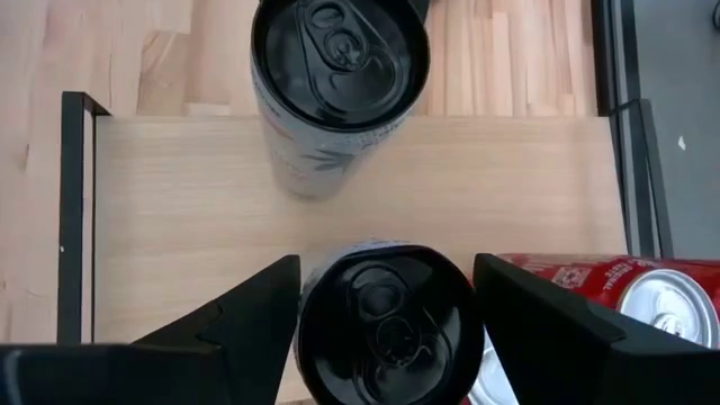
The vertical component of the red can's offset from the gripper axis, in the wrist image, is 1.4 in down.
The left/right displacement of the red can relative to the tool tip is 4.9 in to the right.
The red can lies at roughly 6.2 in from the camera.
